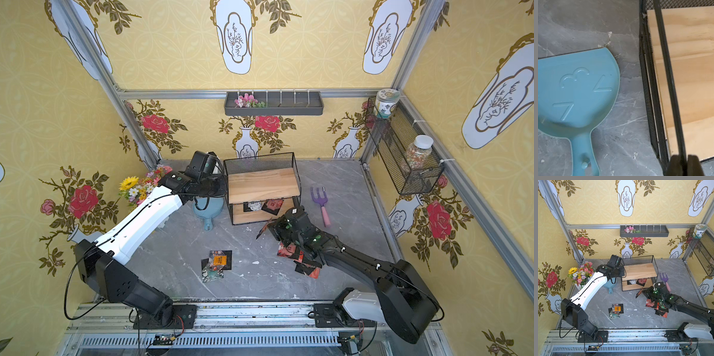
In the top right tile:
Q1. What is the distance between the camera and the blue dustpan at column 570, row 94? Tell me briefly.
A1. The depth is 336 mm.

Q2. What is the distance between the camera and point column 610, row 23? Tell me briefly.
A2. The depth is 343 mm.

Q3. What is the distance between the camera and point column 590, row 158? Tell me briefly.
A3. The depth is 301 mm.

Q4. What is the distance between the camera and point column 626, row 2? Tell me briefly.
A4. The depth is 344 mm.

